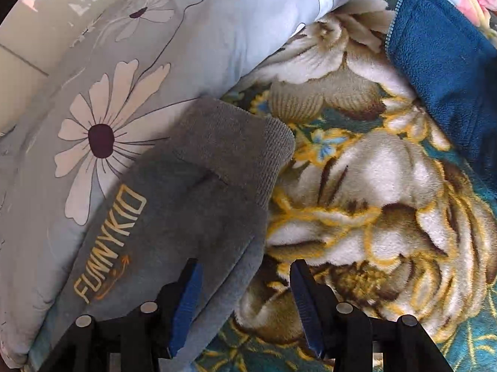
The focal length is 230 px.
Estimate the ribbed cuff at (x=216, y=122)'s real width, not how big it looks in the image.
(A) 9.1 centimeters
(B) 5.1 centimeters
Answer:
(B) 5.1 centimeters
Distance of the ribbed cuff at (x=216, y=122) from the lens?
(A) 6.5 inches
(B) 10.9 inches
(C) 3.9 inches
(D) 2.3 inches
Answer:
(A) 6.5 inches
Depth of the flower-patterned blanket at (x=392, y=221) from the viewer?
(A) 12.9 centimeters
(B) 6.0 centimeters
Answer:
(A) 12.9 centimeters
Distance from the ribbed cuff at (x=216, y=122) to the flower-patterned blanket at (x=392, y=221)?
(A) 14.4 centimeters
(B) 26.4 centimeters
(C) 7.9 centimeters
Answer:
(A) 14.4 centimeters
